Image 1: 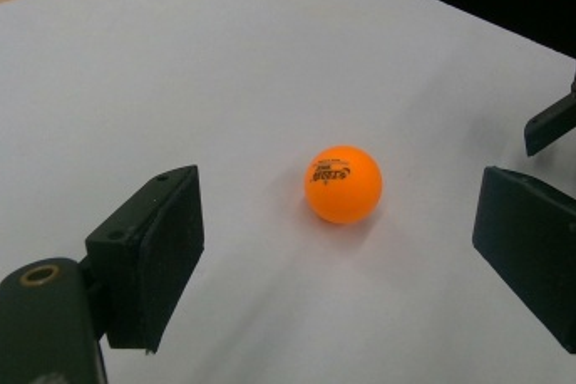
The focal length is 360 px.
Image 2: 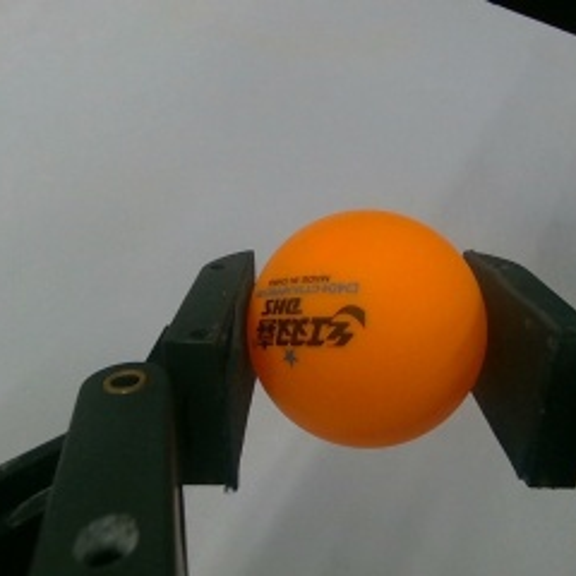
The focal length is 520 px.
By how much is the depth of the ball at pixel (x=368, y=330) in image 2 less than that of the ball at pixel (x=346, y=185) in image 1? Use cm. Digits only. 9.0
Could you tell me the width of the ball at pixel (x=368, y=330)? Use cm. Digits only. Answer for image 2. 4.1
